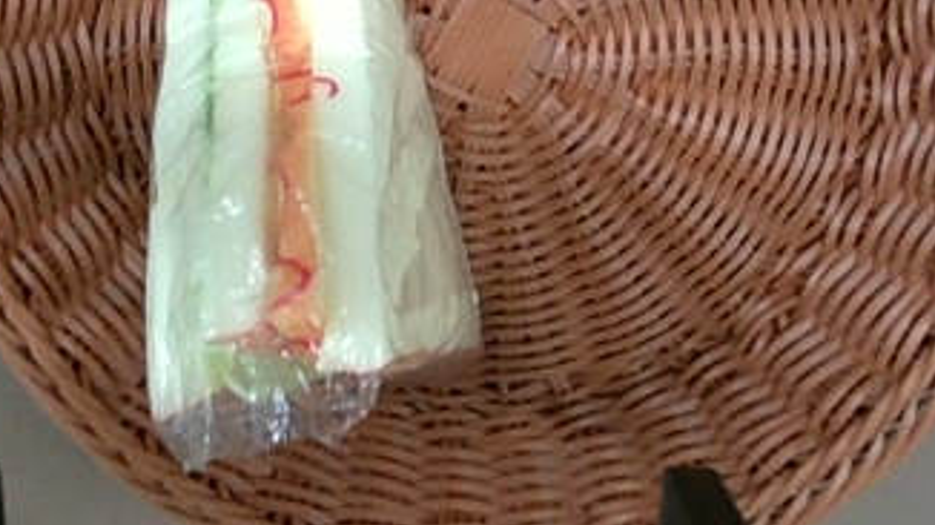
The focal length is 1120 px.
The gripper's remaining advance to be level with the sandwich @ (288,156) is 7 cm.
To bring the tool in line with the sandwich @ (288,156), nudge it left.
